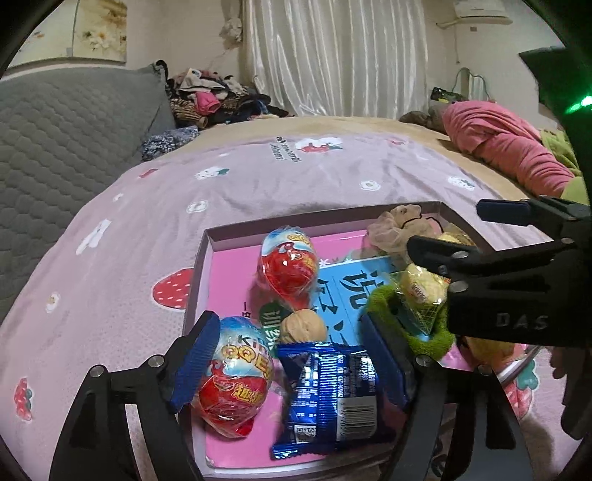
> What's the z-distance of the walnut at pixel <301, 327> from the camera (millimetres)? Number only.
144
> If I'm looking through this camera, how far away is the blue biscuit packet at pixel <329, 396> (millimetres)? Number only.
105
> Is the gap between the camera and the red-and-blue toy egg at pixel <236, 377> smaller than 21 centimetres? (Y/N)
Y
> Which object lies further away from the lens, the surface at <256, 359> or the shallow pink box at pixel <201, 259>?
shallow pink box at pixel <201, 259>
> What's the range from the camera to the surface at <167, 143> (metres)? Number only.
0.820
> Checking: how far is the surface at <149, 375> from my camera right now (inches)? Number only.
2.4
